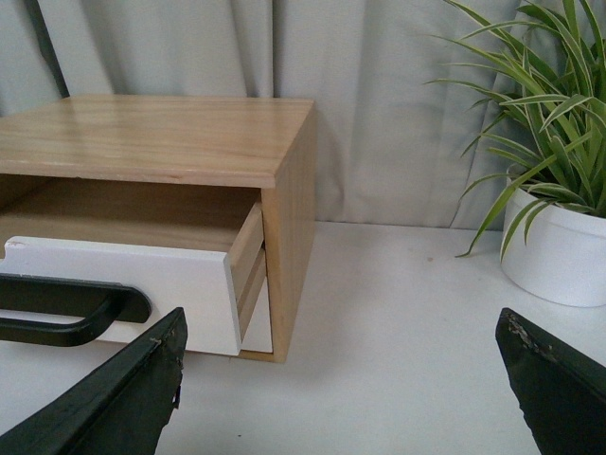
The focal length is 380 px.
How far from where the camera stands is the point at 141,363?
0.078m

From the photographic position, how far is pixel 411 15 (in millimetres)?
457

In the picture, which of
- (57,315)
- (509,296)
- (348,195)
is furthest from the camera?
(348,195)

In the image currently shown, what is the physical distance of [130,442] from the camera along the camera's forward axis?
0.249 ft

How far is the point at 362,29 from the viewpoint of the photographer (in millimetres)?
463

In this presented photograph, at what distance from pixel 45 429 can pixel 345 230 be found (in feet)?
1.855

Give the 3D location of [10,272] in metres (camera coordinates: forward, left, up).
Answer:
(0.238, 0.186, -0.026)

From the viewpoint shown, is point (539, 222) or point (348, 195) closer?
point (539, 222)

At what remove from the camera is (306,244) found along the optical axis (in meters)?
0.496

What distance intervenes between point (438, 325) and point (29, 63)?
643mm

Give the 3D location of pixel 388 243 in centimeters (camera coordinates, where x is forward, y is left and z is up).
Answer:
(58.2, -13.1, -1.7)

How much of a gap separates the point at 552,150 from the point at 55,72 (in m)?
0.655

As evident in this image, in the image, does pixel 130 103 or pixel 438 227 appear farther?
pixel 438 227

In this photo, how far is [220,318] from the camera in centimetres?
23.4

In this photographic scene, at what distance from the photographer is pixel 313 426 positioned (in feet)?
1.092

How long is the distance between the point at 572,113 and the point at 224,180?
37.9 centimetres

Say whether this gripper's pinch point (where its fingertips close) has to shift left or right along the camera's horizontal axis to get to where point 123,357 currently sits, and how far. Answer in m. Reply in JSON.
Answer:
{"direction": "left", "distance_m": 0.046}

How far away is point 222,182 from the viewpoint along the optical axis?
0.289m

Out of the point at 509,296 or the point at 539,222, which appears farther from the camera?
the point at 509,296

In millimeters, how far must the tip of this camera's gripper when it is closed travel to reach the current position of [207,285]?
137

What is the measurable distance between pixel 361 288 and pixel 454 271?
0.138m

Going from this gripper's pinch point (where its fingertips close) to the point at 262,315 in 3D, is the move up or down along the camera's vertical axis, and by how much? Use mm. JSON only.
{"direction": "down", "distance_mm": 55}

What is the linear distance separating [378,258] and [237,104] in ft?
0.944

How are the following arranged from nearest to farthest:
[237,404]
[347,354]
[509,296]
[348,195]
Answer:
[237,404]
[347,354]
[509,296]
[348,195]

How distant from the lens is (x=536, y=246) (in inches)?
17.67

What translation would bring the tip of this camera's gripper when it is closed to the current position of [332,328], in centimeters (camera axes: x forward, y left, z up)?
(33.2, -2.6, -8.8)

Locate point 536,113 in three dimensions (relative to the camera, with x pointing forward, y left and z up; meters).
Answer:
(0.416, -0.260, 0.132)
